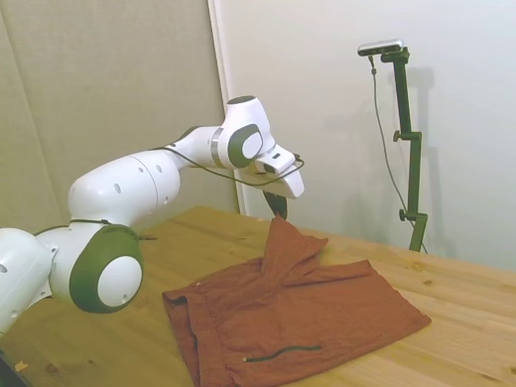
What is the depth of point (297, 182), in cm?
90.9
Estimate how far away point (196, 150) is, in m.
0.857
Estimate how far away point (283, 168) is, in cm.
88.6
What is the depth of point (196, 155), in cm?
86.1
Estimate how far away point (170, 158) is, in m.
0.672
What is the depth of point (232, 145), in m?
0.804
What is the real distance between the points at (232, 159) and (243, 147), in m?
0.034
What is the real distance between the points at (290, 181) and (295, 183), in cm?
1.6
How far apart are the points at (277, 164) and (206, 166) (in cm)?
16.0
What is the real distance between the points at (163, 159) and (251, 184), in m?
0.402
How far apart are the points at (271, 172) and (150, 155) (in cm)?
33.1
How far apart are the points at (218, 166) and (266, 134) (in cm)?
13.7
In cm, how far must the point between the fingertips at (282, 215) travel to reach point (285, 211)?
2.1
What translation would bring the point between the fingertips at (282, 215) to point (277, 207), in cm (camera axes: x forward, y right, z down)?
-2.6, -1.5, -2.4
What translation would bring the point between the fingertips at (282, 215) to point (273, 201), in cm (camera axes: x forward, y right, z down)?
-2.8, -2.5, -4.0
